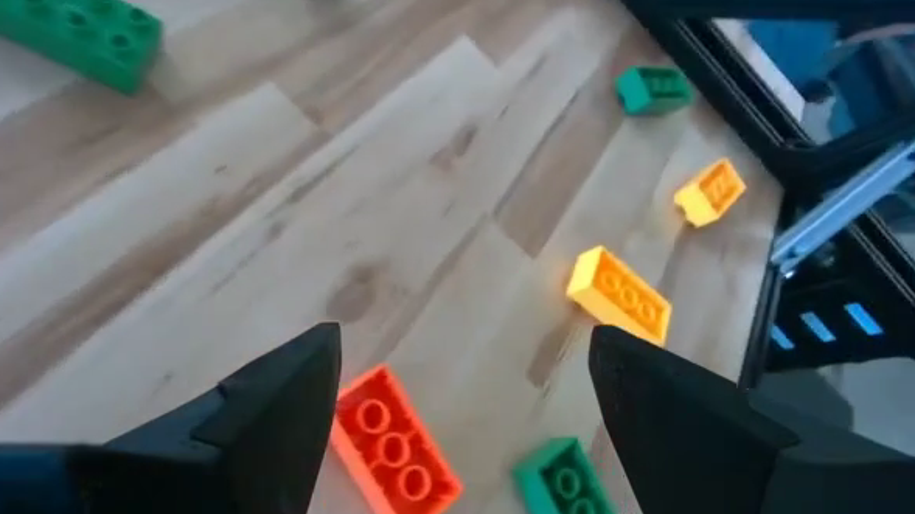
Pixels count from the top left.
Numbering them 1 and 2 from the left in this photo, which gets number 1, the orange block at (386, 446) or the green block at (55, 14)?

the green block

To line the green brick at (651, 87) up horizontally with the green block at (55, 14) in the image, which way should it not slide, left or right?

right

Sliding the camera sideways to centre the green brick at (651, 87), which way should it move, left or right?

right

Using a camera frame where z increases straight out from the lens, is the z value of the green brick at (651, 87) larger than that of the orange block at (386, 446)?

yes

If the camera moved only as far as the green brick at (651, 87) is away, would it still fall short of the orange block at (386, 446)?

no

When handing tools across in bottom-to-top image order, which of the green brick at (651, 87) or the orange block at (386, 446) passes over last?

the green brick

